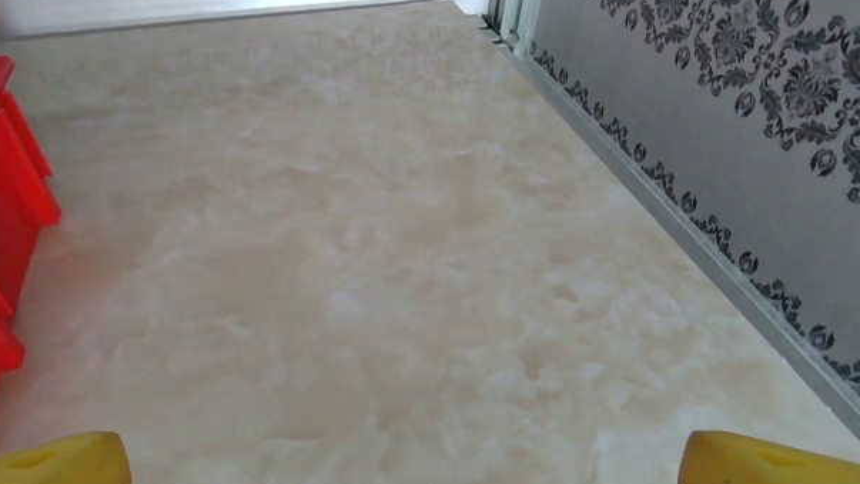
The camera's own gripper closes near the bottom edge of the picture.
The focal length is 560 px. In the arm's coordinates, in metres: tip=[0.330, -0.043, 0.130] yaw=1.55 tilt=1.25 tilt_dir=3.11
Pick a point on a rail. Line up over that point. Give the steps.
Rail: pixel (661, 200)
Going straight down, the gripper lands: below the image
Gap right in the image: about 0.193 m
Gap up in the image: about 0.278 m
Image right, in the arm's axes = (cos(yaw), sin(yaw)) = (cos(1.55), sin(1.55)) = (0.021, 1.000)
Image up, in the arm's axes = (-sin(yaw), cos(yaw)) = (-1.000, 0.021)
Move = gap right * image right + gap up * image up = 0.193 * (0.021, 1.000) + 0.278 * (-1.000, 0.021) = (-0.274, 0.199) m
Goal = tip + move = (0.330, -0.043) + (-0.274, 0.199) = (0.056, 0.156) m
Distance to move = sqrt((-0.274)^2 + 0.199^2) = 0.339 m
Lined up already (within 0.02 m)? 0.339 >= 0.02, so no
